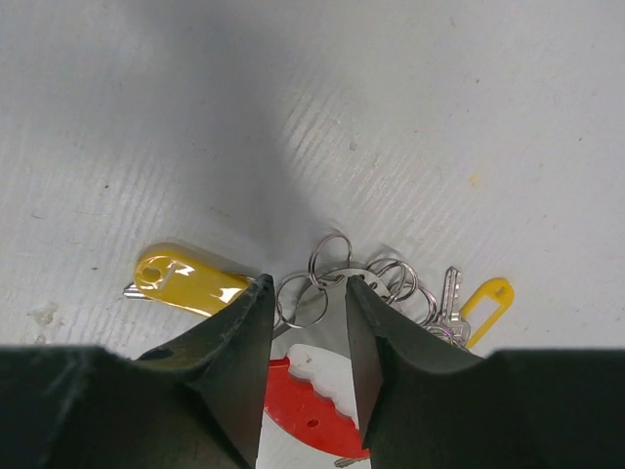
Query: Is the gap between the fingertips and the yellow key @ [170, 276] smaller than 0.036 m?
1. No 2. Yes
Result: 1
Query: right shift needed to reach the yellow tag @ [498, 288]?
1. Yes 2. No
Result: 1
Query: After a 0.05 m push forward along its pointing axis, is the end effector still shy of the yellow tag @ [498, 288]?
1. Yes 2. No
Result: 2
